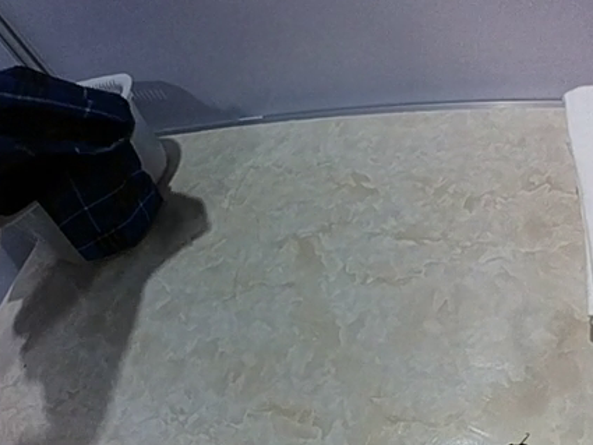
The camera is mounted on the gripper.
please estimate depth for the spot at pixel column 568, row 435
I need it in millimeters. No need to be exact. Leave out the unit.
277
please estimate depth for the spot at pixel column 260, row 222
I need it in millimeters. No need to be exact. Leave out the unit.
550
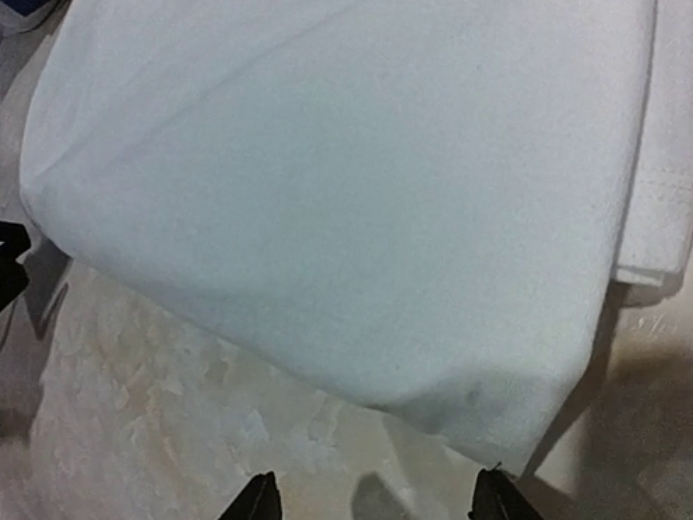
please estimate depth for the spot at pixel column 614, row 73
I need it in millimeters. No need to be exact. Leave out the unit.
78
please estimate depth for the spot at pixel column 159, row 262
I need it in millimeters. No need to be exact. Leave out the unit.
124
